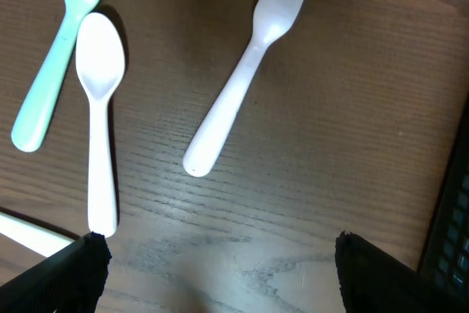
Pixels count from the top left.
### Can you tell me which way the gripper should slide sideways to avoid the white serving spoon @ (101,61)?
right

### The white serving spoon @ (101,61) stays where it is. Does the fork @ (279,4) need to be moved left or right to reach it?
left

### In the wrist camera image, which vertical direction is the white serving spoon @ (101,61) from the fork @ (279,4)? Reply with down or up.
down

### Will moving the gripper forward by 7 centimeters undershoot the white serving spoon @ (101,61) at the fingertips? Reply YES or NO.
YES

